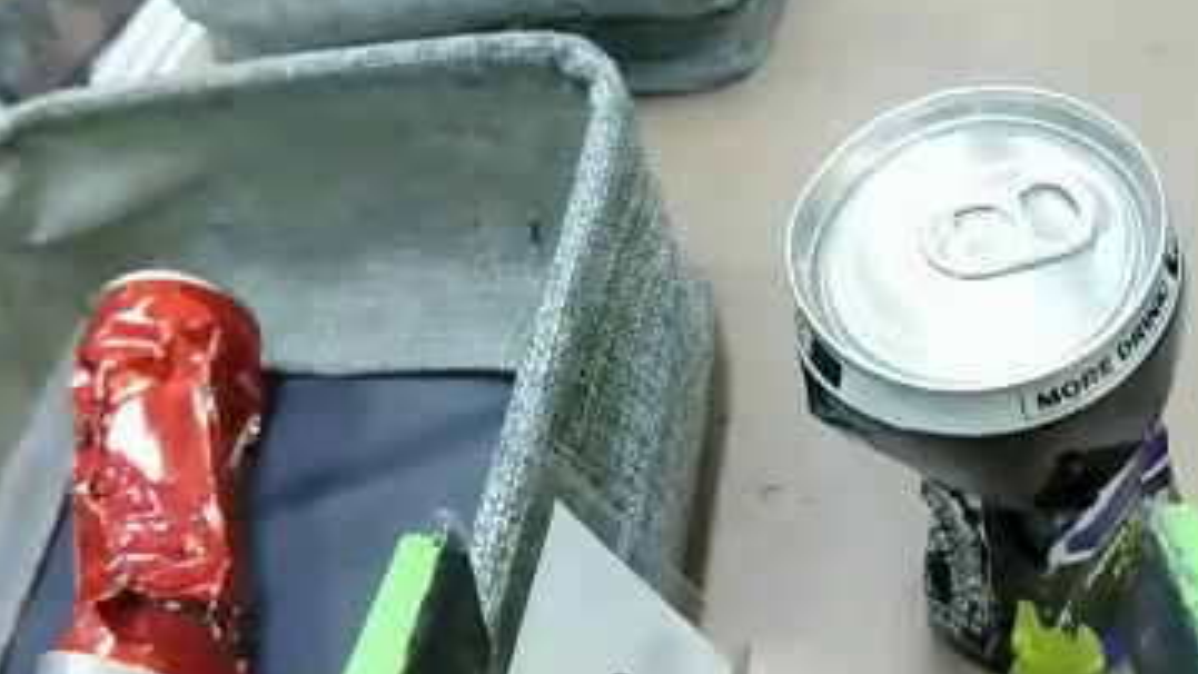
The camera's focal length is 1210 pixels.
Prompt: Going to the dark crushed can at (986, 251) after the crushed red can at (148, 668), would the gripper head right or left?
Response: right

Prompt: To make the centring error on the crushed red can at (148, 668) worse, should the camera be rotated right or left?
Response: right

